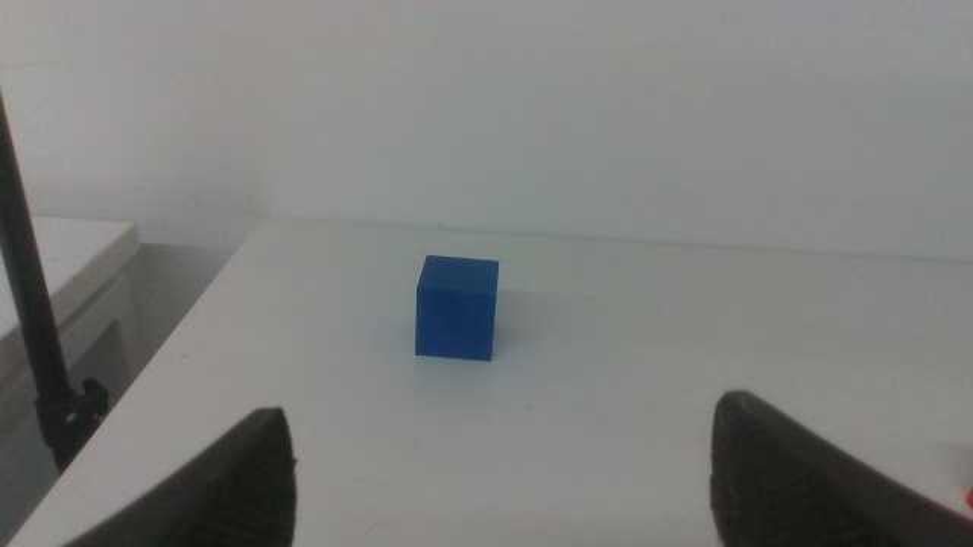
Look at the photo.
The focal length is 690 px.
gripper lateral delta to the blue cube near (458, 309): Left 2 centimetres
the thin black pole near (37, 328) offset left or right: Left 29 centimetres
the thin black pole near (37, 328) depth (from camera): 44 centimetres
